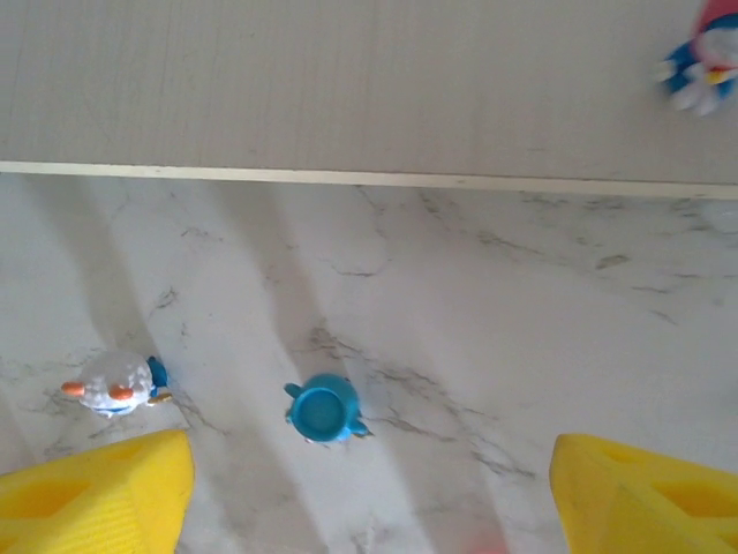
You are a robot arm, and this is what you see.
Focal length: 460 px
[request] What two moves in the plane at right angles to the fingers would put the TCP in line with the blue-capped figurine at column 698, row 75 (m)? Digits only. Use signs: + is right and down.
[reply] (0.104, -0.071)
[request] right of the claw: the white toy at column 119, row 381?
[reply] nope
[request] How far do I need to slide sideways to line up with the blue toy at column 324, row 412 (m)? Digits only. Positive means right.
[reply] -0.019
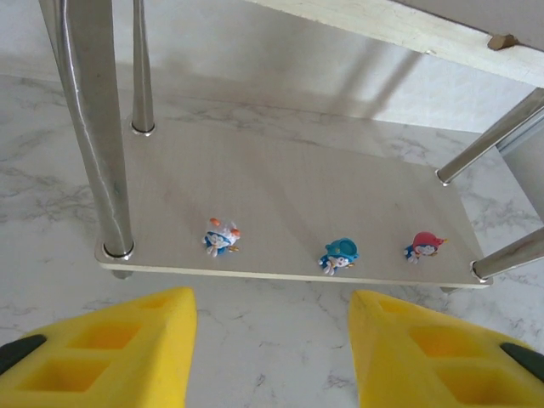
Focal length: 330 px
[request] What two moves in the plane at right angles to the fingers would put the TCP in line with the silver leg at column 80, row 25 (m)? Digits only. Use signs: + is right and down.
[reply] (-0.079, -0.069)
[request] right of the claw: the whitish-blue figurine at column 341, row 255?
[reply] yep
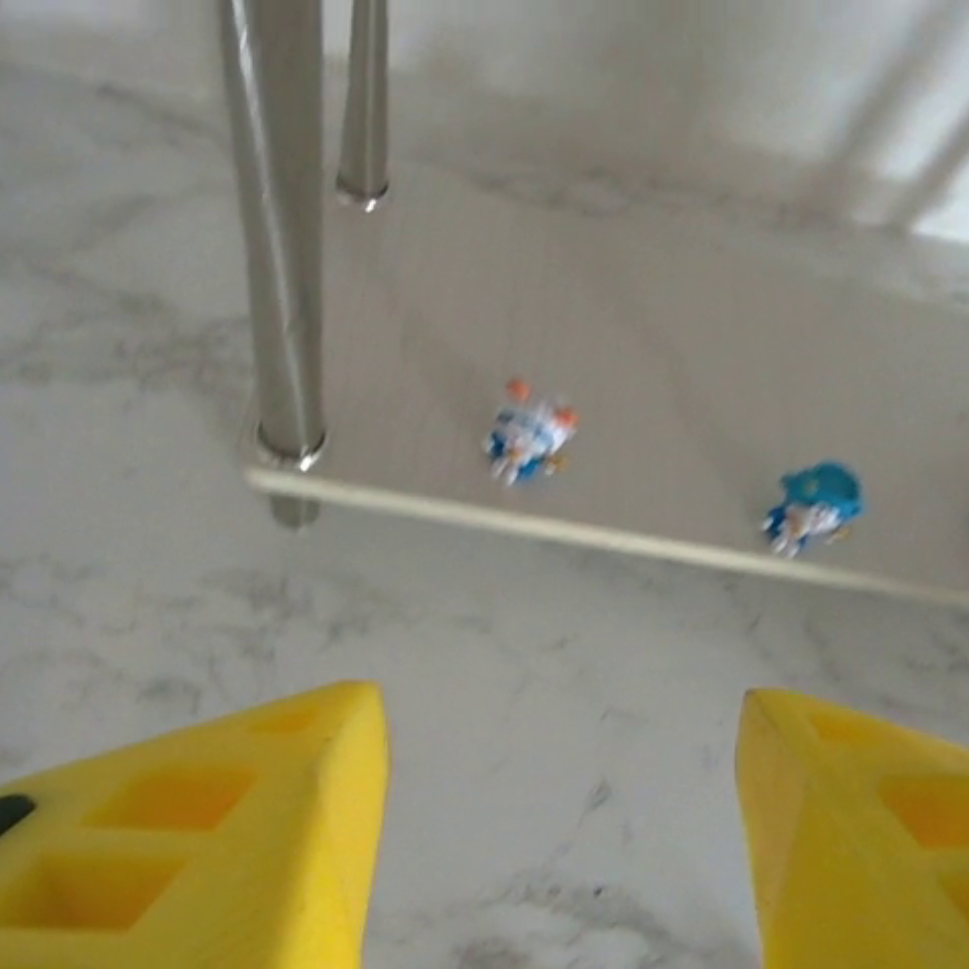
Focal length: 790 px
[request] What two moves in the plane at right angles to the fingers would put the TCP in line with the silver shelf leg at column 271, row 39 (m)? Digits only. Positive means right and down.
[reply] (-0.069, -0.072)
